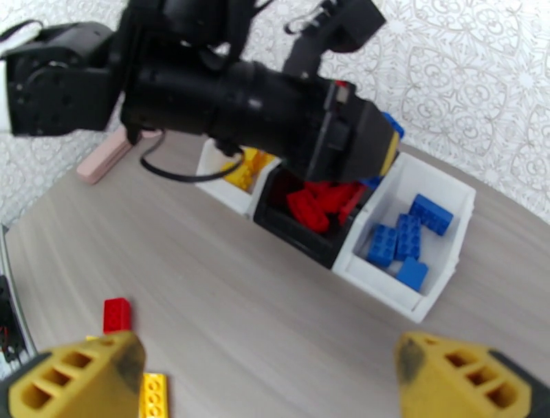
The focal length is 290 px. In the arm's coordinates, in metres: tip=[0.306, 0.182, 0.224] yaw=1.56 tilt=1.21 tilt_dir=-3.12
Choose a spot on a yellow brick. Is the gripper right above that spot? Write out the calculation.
Yellow brick: pixel (153, 397)
Spot straight below the gripper: (296, 397)
Error right in the picture ≈ -0.157 m
Error up in the picture ≈ -0.012 m
Picture right, in the arm's axes = (cos(yaw), sin(yaw)) = (cos(1.56), sin(1.56)) = (0.011, 1.000)
Picture up, in the arm's axes = (-sin(yaw), cos(yaw)) = (-1.000, 0.011)
Move = error right * picture right + error up * picture up = -0.157 * (0.011, 1.000) + (-0.012) * (-1.000, 0.011) = (0.010, -0.157) m
Goal = tip + move = (0.306, 0.182) + (0.010, -0.157) = (0.316, 0.025) m
Length of the move = sqrt(0.010^2 + (-0.157)^2) = 0.157 m
Lined up (within 0.02 m)? 0.157 >= 0.02, so no
